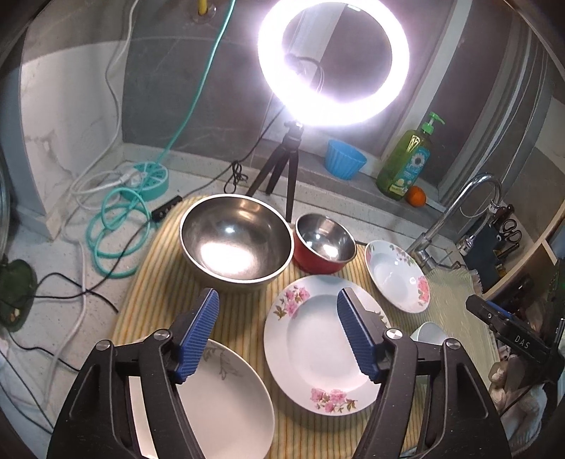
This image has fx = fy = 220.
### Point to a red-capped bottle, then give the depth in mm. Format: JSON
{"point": null, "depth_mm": null}

### Ranking point (266, 281) and point (427, 128) by distance from the camera, which comes out farther? Format: JSON
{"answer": "point (427, 128)"}

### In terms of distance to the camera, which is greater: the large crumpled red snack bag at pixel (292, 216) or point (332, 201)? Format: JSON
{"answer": null}

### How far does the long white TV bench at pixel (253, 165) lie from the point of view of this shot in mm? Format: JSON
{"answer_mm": null}

### What distance is the white bowl at pixel (428, 334) from the camera at in mm? Format: JSON
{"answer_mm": 274}

